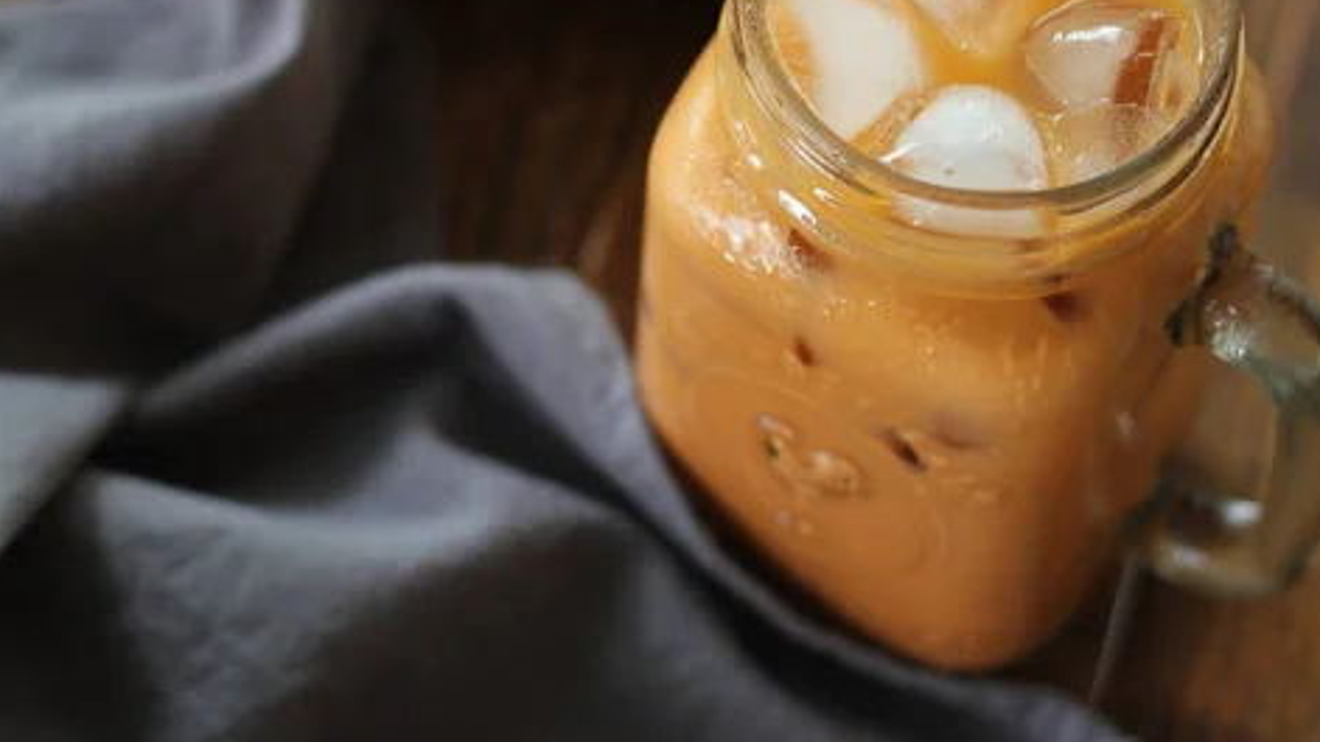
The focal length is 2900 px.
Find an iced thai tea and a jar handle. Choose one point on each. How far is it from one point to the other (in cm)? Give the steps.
Iced thai tea: pixel (943, 236), depth ≈ 39.8 cm
Jar handle: pixel (1304, 429), depth ≈ 44.2 cm
Gap across the image ≈ 6.7 cm
Depth gap = 44.2 − 39.8 = 4.4 cm
Total distance = √(gap across the image² + depth gap²) = √(6.7² + 4.4²) = 8.0 cm
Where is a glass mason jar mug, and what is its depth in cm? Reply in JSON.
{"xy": [985, 337], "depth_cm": 41.3}
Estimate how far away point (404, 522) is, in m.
0.478
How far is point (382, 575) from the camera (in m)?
0.461
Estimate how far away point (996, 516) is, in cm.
43.8
